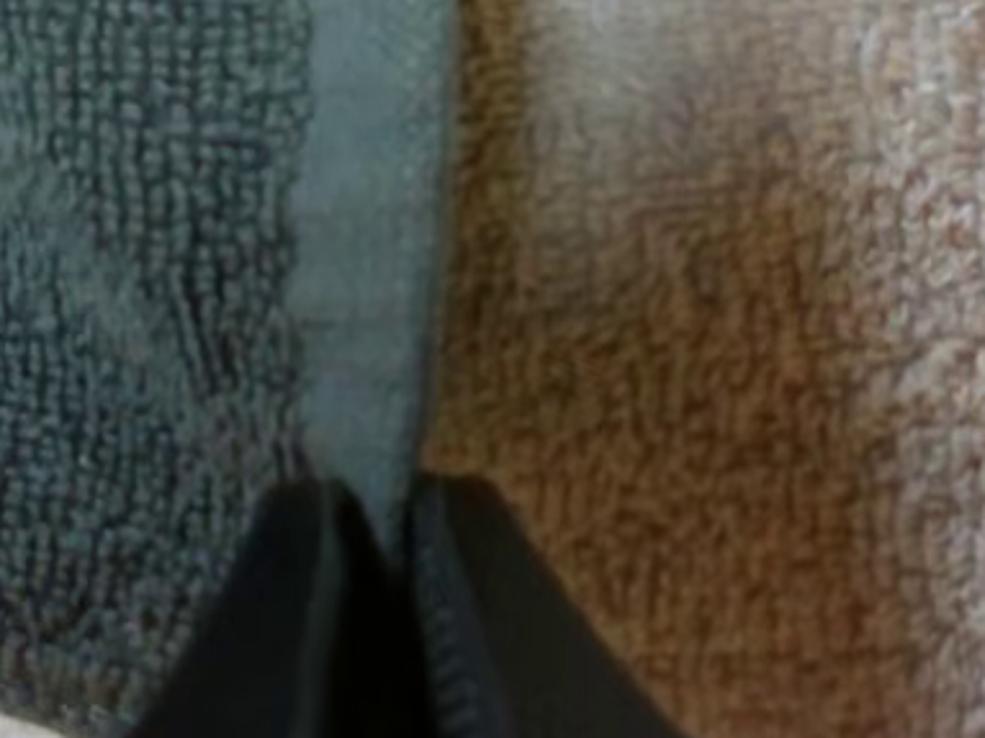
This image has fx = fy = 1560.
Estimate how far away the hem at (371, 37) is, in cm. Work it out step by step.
Actual size ≈ 1.2 cm
Opposite edges: (311, 36), (450, 40)
Size in the image = √((450 - 311)² + (40 - 36)²) = 139 px
Distance = focal length × actual size / size in the image = 1560 × 1.2 / 139 = 13.5 cm
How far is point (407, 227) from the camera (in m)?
0.134
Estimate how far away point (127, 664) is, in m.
0.140
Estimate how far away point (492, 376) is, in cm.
14.1
